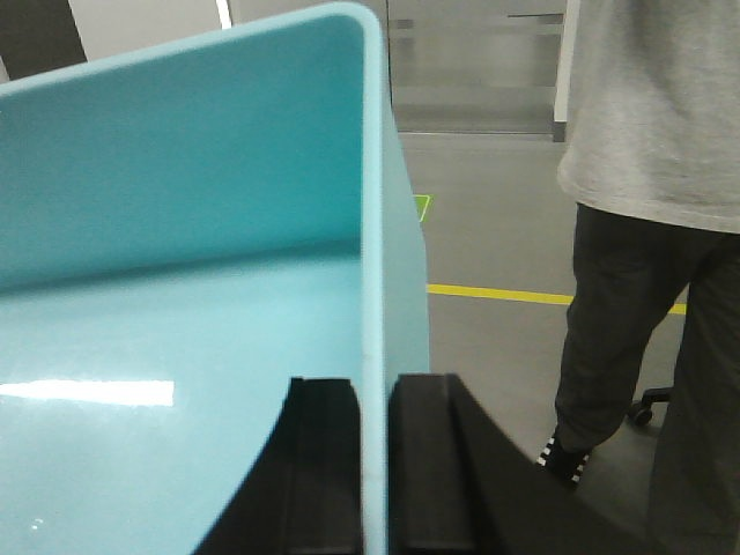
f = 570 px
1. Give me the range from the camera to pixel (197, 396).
about 22.9 centimetres
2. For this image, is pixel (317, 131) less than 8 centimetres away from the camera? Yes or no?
no
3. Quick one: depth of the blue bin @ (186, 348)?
about 24.1 centimetres
